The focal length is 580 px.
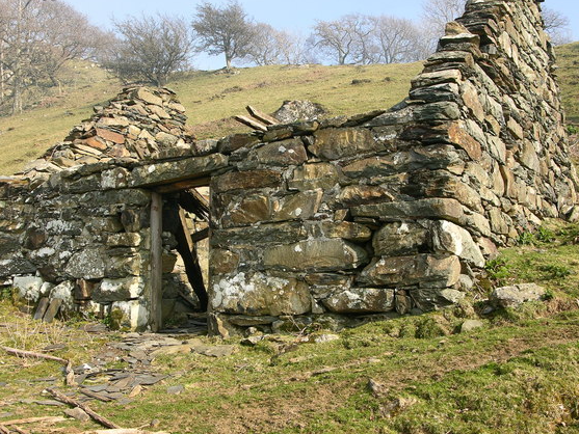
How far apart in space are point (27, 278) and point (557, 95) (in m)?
9.02

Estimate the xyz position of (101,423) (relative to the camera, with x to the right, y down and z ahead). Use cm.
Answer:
(-124, 136, 377)

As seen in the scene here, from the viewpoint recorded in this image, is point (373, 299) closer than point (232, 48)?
Yes

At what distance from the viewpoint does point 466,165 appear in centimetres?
573

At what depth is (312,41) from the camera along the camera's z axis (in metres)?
54.5

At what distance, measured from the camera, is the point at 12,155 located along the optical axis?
19985 millimetres

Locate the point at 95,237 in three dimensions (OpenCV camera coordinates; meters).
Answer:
(-2.56, 0.27, 7.56)

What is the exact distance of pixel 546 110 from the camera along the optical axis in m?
8.93

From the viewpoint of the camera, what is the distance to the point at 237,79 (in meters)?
34.4

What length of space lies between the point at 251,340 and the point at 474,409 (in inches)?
113

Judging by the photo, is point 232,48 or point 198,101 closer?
point 198,101

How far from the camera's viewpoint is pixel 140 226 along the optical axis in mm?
7307

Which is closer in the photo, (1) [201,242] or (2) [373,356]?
(2) [373,356]

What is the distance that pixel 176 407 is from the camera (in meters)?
4.03

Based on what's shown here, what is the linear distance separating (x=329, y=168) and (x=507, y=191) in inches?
90.0

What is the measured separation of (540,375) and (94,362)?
13.5ft

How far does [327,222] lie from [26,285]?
477 cm

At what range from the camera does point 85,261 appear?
24.9ft

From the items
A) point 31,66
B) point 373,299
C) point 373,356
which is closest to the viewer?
point 373,356

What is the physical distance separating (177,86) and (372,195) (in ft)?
101

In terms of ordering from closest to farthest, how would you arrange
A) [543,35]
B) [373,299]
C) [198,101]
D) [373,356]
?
[373,356], [373,299], [543,35], [198,101]

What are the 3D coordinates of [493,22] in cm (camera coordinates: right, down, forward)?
(241, -230, 689)

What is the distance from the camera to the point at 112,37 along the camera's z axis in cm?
5040
